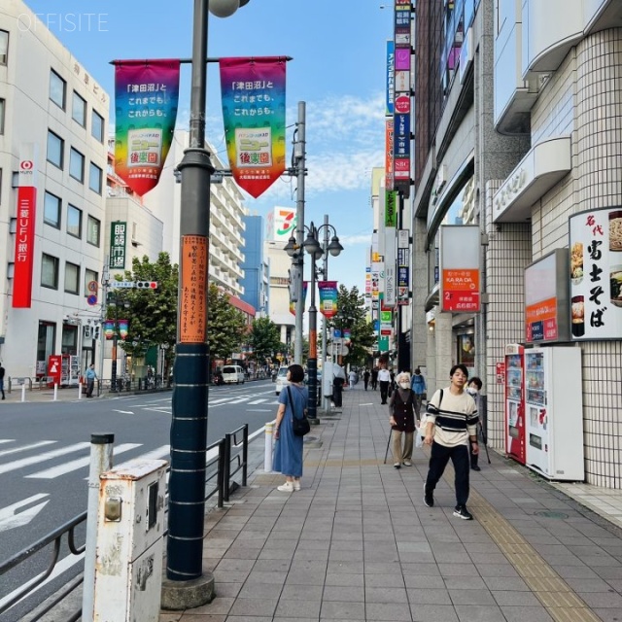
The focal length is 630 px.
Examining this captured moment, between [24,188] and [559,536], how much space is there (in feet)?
111

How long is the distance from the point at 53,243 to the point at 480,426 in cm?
3338

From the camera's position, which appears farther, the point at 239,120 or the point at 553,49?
the point at 553,49

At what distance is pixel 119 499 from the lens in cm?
355

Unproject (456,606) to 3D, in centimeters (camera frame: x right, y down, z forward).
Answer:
(103, 211, 447)

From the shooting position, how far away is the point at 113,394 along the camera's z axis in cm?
3403

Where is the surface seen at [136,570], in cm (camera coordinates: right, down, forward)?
(-100, 149, 360)

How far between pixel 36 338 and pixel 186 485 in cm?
3553

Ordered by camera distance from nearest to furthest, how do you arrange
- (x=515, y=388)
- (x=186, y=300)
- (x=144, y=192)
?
(x=186, y=300), (x=144, y=192), (x=515, y=388)

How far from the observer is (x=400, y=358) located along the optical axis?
3562cm

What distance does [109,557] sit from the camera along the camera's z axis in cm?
355

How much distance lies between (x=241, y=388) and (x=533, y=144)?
37045 mm

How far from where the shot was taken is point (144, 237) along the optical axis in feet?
188

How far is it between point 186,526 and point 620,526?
4.77m

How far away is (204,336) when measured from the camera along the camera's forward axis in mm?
4605

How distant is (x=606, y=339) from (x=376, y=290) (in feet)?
180

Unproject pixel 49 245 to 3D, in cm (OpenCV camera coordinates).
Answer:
(-1600, -401, 3838)

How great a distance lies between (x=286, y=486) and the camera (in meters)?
8.80

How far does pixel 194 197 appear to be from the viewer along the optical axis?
470 cm

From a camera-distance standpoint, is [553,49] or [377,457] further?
[377,457]

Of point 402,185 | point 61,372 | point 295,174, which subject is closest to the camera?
point 295,174

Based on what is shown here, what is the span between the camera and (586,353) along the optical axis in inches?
347

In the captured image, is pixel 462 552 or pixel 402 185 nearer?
pixel 462 552
